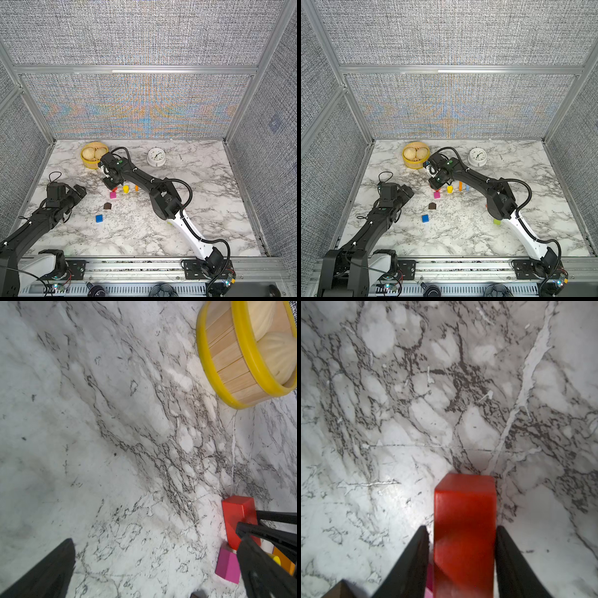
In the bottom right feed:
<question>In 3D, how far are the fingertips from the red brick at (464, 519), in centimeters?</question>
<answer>1.8 centimeters</answer>
